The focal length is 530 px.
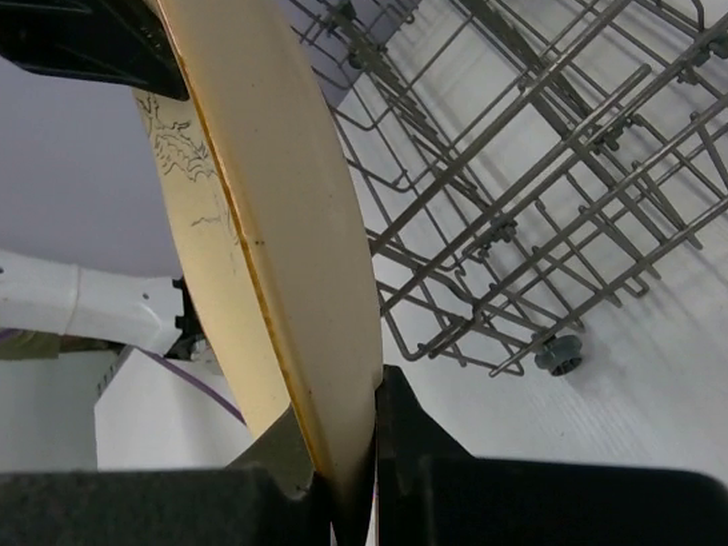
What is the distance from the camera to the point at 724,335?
33.1 centimetres

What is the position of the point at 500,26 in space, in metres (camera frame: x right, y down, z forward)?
(0.130, -0.235, 0.506)

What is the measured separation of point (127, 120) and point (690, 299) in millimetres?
653

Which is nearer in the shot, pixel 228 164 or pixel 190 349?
pixel 228 164

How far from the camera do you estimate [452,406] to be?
45.8 cm

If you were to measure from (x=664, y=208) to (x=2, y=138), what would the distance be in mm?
684

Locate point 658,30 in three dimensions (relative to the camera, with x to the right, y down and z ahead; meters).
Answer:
(0.226, -0.186, 0.408)

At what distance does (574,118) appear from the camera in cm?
43.5

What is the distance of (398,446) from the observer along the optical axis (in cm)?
8.5

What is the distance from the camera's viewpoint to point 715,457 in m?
0.316

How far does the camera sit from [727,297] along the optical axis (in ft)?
1.100

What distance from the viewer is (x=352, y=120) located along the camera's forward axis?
0.646 metres

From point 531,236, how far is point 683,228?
0.116 metres

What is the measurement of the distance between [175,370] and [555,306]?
23.21 inches

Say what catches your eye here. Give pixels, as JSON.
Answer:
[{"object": "wire rack", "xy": [567, 170]}]

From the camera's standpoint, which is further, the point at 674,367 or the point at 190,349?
the point at 190,349

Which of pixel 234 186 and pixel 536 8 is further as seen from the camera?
pixel 536 8

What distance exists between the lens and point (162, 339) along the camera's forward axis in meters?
0.501
